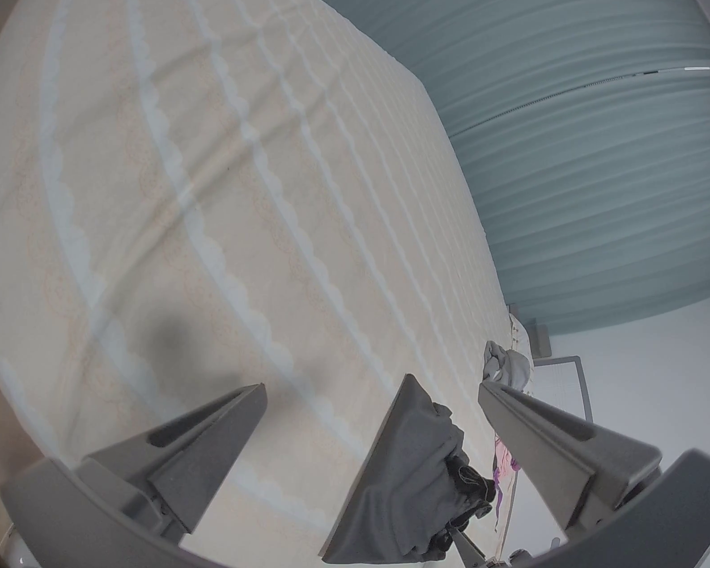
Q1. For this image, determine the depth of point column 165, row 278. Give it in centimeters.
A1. 11.5 cm.

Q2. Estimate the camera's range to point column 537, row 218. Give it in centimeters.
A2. 119.6 cm.

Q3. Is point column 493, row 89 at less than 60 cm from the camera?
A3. No.

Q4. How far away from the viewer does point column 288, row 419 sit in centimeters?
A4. 15.5 cm.

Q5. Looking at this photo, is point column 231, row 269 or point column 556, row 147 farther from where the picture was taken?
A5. Point column 556, row 147.

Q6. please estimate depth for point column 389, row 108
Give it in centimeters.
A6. 43.3 cm.

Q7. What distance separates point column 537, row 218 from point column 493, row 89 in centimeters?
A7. 85.1 cm.

